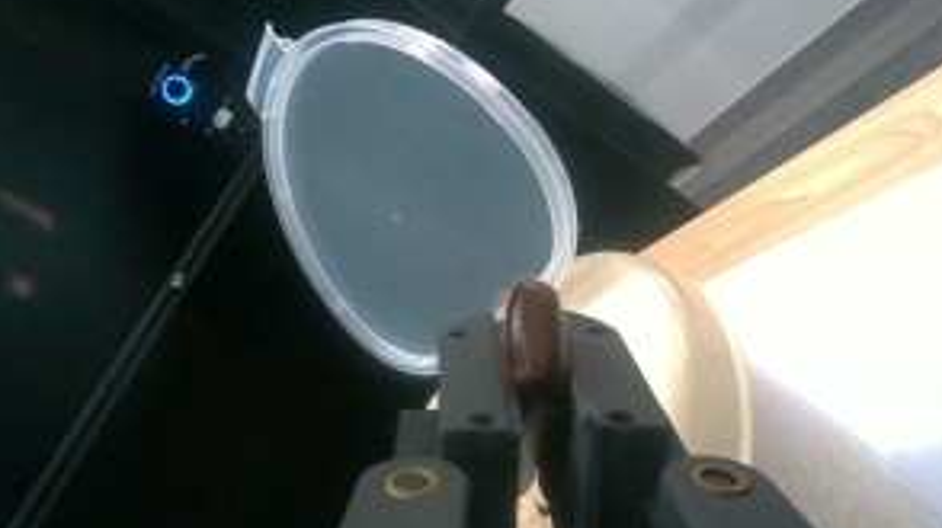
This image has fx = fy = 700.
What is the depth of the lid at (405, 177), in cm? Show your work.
Real size ≈ 11.5 cm
Edge pixels: (303, 39), (495, 300)
Apparent size = √((495 − 303)² + (300 − 39)²) = 324 px
Depth = focal length × real size / apparent size = 700 × 11.5 / 324 = 24.8 cm
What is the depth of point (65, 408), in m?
1.112
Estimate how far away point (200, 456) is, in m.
1.202
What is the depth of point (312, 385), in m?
1.345
